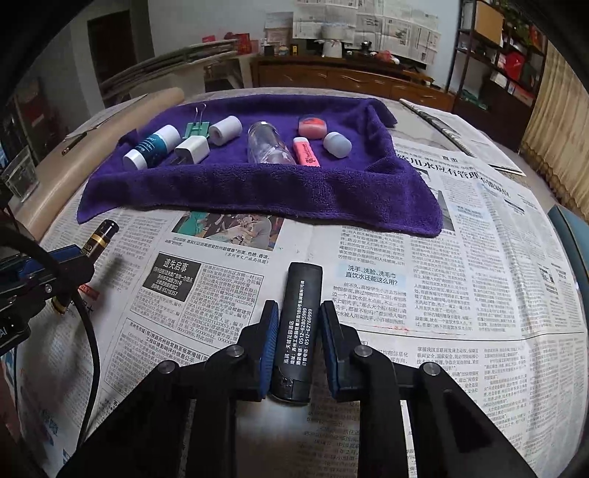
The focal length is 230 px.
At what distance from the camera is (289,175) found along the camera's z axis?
0.15 metres

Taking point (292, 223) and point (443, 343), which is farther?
point (292, 223)

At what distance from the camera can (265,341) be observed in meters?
0.09

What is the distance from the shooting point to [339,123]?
0.27 meters

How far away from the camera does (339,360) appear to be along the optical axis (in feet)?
0.25

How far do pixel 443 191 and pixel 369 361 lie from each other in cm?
20.8

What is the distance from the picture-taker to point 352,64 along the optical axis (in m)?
1.37

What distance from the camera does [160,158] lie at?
0.22 m

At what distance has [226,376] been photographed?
2.51 inches

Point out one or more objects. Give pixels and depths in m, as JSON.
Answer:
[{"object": "pink highlighter", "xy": [305, 150], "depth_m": 0.204}, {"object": "black lighter", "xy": [297, 327], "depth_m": 0.112}, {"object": "towel", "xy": [258, 191], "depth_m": 0.162}, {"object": "pink round container", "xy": [312, 127], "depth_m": 0.231}, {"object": "grey-white cap", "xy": [336, 144], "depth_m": 0.205}]

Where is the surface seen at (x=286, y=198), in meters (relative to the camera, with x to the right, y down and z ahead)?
(-0.009, -0.039, 0.162)

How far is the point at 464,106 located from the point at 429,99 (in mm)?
410

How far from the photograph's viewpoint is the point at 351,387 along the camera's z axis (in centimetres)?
6.6

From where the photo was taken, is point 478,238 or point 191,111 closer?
point 478,238

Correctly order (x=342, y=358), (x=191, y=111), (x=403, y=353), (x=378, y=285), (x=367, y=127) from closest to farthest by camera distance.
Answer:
(x=342, y=358), (x=403, y=353), (x=378, y=285), (x=367, y=127), (x=191, y=111)

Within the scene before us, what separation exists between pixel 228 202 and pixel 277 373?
0.13 metres

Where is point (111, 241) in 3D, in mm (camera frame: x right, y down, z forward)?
(-175, -9, 159)

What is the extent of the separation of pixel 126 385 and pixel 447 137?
0.51m
